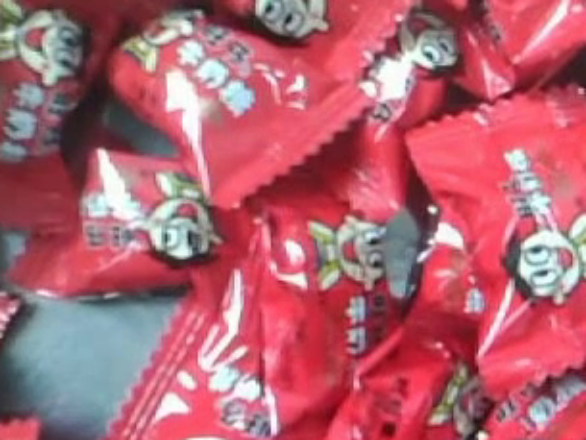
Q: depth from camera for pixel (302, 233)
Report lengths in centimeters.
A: Pixel (302, 233) is at a depth of 14.1 centimeters.
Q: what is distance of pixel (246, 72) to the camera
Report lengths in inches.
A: From where the picture was taken, pixel (246, 72) is about 5.6 inches away.
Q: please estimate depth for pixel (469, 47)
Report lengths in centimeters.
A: From where the picture was taken, pixel (469, 47) is about 14.3 centimeters away.
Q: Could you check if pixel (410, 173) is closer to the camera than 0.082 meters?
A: No.
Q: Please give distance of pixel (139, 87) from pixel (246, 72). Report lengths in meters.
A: Taking depth into account, pixel (139, 87) and pixel (246, 72) are 0.018 meters apart.
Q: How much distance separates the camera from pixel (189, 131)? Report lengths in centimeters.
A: Looking through the camera, pixel (189, 131) is about 14.1 centimeters away.
